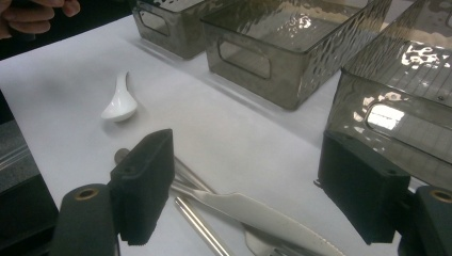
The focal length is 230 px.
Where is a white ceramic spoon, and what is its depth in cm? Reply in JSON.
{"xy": [122, 108], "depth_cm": 28.7}
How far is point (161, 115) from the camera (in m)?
0.290
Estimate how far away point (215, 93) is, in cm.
31.2
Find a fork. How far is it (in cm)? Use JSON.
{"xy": [264, 244], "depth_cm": 17.5}
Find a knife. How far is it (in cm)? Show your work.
Location: (238, 205)
Endpoints: (255, 226), (264, 205)
Size in the image = sqrt((264 - 255)^2 + (226 - 205)^2) = 23 px
Physical size ≈ 1.8 cm
Distance from the camera = focal length * physical size / size in the image = 230 * 1.8 / 23 = 18.0 cm
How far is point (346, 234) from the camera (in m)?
0.178
